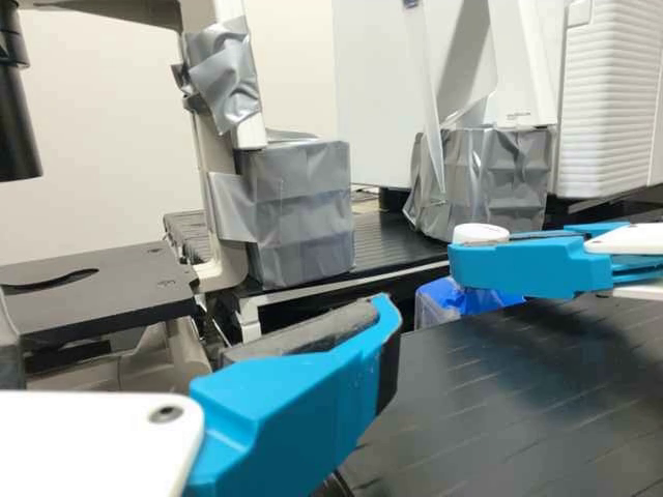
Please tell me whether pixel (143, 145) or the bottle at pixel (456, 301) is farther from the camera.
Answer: pixel (143, 145)
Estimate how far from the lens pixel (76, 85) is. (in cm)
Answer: 94.8 centimeters
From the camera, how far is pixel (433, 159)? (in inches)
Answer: 15.6 inches
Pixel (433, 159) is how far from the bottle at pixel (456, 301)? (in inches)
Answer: 5.3 inches
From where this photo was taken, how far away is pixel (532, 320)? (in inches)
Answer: 11.3 inches
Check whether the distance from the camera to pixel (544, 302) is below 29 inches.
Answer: yep
